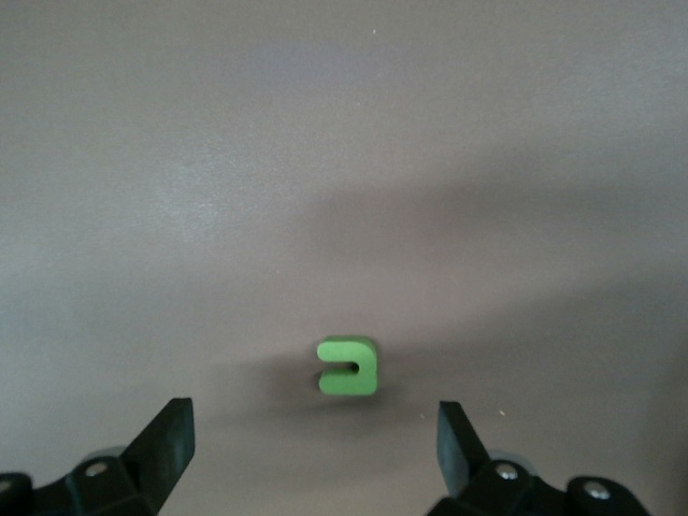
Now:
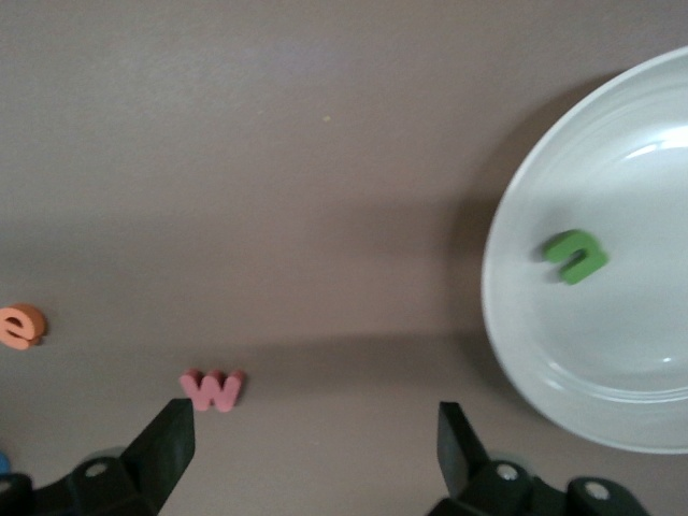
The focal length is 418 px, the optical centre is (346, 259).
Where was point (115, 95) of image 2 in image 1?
[255, 418]
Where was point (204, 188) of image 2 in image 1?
[367, 501]
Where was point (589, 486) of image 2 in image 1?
on the gripper
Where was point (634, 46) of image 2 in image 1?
out of view
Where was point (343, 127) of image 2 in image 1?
[525, 419]
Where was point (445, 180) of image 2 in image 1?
[663, 460]
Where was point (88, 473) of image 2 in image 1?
on the gripper
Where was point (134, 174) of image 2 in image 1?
[284, 495]
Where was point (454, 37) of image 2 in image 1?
[648, 306]
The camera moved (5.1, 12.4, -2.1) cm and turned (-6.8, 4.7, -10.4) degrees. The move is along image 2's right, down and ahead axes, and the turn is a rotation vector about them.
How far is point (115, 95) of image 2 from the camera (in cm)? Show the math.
Same point in image 1: (255, 418)
Lens distortion: small
Corrected for the turn = (255, 418) rotated by (6.8, -4.7, 10.4) degrees = (200, 345)
Shift in y = 345 - 95 = 250 px
Pixels from centre = 345 - 259 = 86 px
Depth = (focal length × move down - pixels from centre × move ahead) / shift = (418 × 12.4 - 86 × (-2.1)) / 250 = (5183.2 - (-180.6)) / 250 = 5363.8 / 250 = 21.5 cm
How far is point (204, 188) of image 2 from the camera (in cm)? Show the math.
Same point in image 1: (367, 501)
Lens distortion: small
Corrected for the turn = (367, 501) rotated by (6.8, -4.7, 10.4) degrees = (295, 436)
Shift in y = 436 - 188 = 248 px
Pixels from centre = 436 - 259 = 177 px
Depth = (focal length × move down - pixels from centre × move ahead) / shift = (418 × 12.4 - 177 × (-2.1)) / 248 = (5183.2 - (-371.7)) / 248 = 5554.9 / 248 = 22.4 cm
